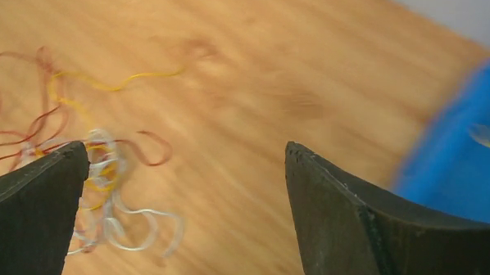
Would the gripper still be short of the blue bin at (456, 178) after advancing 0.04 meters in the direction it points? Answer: Yes.
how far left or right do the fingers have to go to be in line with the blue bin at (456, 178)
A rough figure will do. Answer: It comes to 22 centimeters to the right.
